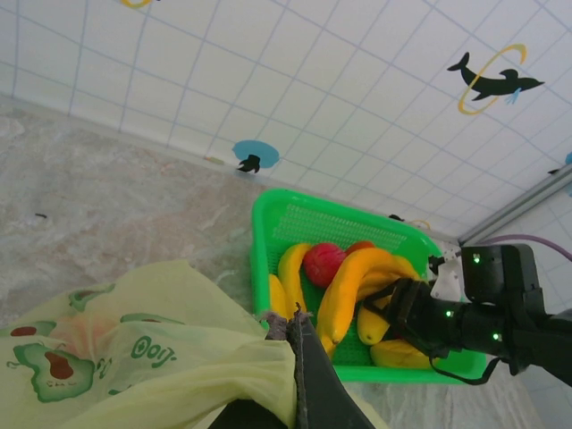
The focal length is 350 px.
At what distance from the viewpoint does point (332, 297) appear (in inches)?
17.13

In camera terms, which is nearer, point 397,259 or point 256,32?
point 256,32

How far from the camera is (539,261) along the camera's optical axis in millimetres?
781

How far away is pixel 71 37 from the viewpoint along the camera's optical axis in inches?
18.42

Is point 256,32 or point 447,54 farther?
point 447,54

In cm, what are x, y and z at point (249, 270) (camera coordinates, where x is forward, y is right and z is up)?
(52.4, -5.3, -8.1)

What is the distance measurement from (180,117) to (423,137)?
44.4 cm

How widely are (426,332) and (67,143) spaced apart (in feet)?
1.818

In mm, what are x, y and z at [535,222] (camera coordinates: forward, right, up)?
(807, 584, -14)

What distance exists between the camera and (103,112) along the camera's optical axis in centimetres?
55.7

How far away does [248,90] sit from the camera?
1.818 feet

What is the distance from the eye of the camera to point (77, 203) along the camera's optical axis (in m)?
0.453

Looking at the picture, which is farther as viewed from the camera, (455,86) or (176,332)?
(455,86)

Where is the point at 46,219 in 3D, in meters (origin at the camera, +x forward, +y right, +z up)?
(0.421, -0.290, -0.004)

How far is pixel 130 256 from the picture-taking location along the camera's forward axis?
1.460 feet

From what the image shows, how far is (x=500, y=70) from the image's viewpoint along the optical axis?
1.856 ft

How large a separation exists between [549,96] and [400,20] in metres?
0.333

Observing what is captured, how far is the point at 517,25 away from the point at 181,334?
0.614 m

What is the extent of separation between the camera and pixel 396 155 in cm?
69.2

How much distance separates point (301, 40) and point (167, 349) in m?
0.441

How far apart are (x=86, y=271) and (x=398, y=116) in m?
0.540

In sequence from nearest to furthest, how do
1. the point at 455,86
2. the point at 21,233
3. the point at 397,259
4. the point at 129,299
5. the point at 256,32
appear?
the point at 129,299, the point at 21,233, the point at 256,32, the point at 397,259, the point at 455,86

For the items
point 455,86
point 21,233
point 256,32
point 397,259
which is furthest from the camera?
point 455,86
